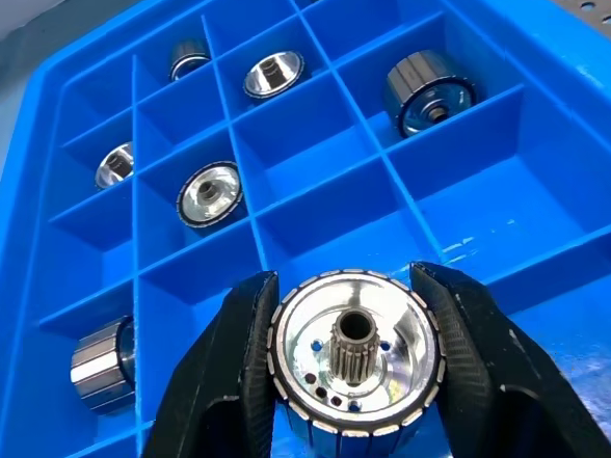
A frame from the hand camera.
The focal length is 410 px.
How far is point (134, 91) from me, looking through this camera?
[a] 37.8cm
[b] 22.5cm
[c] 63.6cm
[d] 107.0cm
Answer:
b
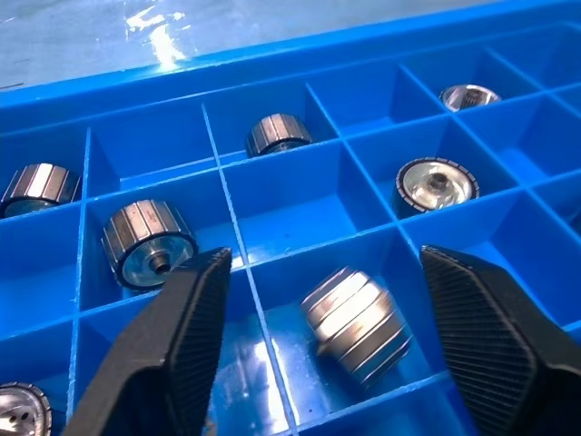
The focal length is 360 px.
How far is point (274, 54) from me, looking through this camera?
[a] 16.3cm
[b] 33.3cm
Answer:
a
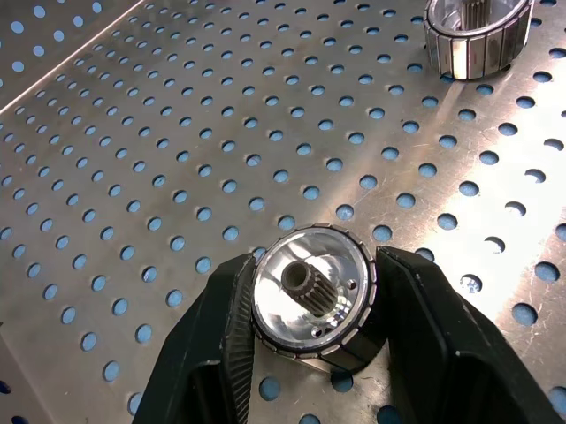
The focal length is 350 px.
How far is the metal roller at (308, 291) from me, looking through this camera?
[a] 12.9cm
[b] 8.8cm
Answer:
b
